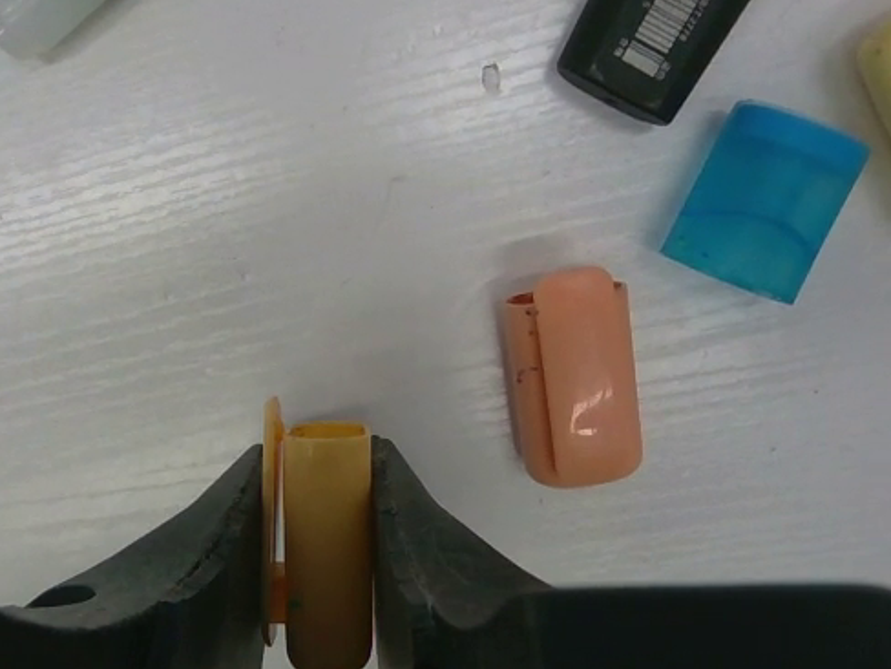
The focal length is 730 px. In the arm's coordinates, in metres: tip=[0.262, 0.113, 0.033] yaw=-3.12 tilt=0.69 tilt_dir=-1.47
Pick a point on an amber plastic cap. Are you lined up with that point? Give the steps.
Amber plastic cap: pixel (325, 563)
Going straight down, the gripper lands at: (321, 460)
Offset right in the image ≈ 0.004 m
Offset up in the image ≈ -0.009 m
Image right, in the arm's axes = (cos(yaw), sin(yaw)) = (cos(-3.12), sin(-3.12)) = (-1.000, -0.022)
Image up, in the arm's axes = (-sin(yaw), cos(yaw)) = (0.022, -1.000)
Move = offset right × image right + offset up × image up = 0.004 × (-1.000, -0.022) + (-0.009) × (0.022, -1.000) = (-0.004, 0.009) m
New position = tip + move = (0.262, 0.113) + (-0.004, 0.009) = (0.258, 0.122) m
Length of the move = √((-0.004)² + 0.009²) = 0.010 m
Lined up (within 0.02 m)? 0.010 < 0.02, so yes
